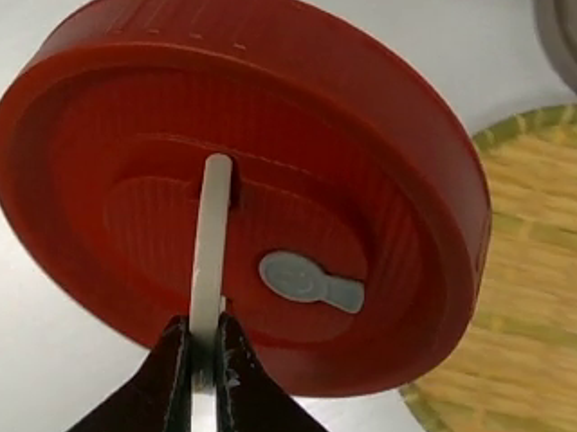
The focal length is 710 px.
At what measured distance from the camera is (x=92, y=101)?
141 millimetres

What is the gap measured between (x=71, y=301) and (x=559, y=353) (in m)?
0.236

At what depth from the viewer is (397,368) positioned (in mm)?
167

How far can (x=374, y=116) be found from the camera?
0.397ft

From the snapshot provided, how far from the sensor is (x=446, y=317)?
0.486 feet

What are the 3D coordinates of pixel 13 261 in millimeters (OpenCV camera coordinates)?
(-138, 23, 343)

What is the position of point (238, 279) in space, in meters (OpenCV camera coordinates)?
(-0.012, 0.015, 0.165)

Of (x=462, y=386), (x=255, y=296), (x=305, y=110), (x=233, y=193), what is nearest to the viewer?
(x=305, y=110)

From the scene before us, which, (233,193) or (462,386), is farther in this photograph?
(462,386)

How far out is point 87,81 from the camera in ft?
0.444

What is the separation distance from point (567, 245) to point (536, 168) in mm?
40

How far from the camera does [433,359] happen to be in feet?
0.525

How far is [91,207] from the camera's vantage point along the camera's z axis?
169mm

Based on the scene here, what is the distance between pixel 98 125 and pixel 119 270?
0.049 m

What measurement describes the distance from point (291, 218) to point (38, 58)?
0.194ft

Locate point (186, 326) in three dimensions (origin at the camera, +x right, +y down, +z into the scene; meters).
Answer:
(-0.020, 0.021, 0.134)

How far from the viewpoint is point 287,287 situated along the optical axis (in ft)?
0.536

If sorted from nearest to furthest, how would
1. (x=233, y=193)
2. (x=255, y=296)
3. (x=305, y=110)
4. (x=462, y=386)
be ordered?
(x=305, y=110) → (x=233, y=193) → (x=255, y=296) → (x=462, y=386)

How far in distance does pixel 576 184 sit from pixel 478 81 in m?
0.065

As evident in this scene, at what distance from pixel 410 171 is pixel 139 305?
9.4cm

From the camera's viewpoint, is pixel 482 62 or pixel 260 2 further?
pixel 482 62

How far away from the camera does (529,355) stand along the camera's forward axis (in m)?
0.340

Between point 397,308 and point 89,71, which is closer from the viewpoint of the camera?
point 89,71
